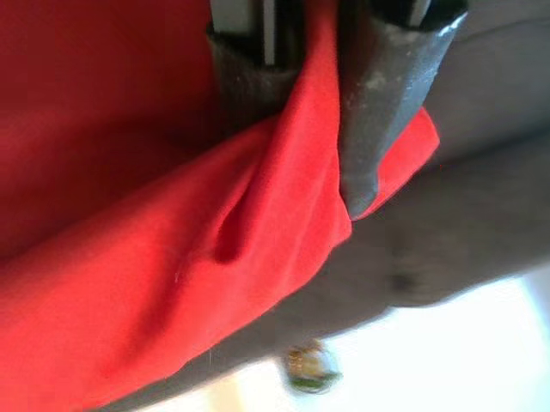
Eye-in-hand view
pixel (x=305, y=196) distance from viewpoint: 6.0 cm
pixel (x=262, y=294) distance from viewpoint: 7.0 cm
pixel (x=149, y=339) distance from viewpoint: 6.7 cm
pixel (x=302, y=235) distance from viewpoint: 6.7 cm
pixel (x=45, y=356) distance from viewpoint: 6.2 cm
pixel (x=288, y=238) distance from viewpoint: 6.3 cm
